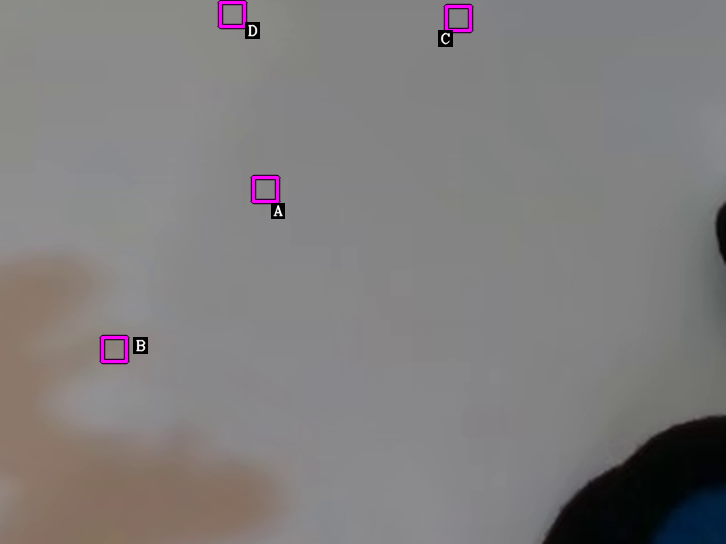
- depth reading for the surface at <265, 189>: 10 inches
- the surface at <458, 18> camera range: 10 inches
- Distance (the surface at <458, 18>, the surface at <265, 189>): 2 inches
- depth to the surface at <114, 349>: 9 inches
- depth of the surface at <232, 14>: 10 inches
